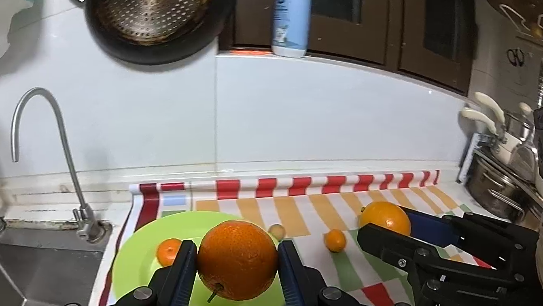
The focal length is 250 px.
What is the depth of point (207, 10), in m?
0.27
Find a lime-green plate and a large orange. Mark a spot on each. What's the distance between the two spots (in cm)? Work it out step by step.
Lime-green plate: pixel (141, 274), depth: about 27.8 cm
Large orange: pixel (237, 265), depth: about 10.6 cm
Gap in the image plane: about 14.2 cm
Depth gap = 27.8 - 10.6 = 17.2 cm
Total distance = sqrt(gap in the image plane^2 + depth gap^2) = sqrt(14.2^2 + 17.2^2) = 22.3 cm
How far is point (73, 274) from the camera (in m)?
0.30
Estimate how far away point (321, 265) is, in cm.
32.2
